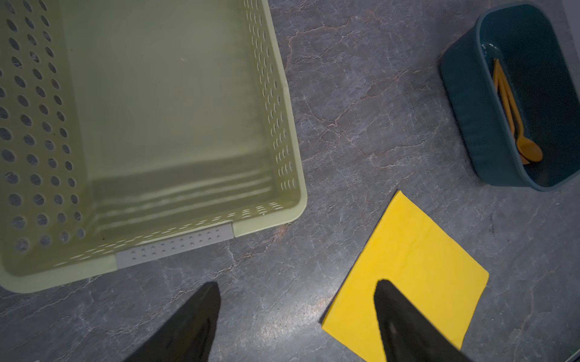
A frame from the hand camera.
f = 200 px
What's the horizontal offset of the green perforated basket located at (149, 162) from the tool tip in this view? left by 0.155 m
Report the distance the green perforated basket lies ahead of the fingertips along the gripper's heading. 0.147 m
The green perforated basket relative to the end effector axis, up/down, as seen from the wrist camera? up by 0.002 m
